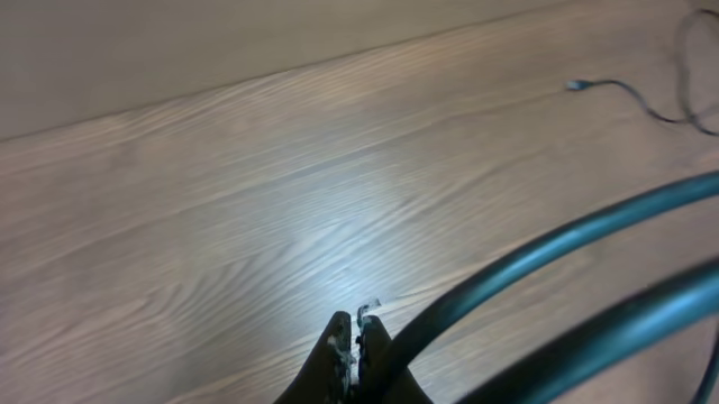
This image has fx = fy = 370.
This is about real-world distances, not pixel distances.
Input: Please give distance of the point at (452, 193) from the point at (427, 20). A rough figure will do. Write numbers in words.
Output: Twenty-nine centimetres.
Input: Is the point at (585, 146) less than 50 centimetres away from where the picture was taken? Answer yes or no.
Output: No.
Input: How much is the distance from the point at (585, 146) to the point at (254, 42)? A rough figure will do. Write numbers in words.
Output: Fifty-six centimetres.
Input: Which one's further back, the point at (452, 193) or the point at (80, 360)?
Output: The point at (452, 193).
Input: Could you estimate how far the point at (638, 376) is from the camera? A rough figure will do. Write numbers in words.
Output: Fifty-one centimetres.
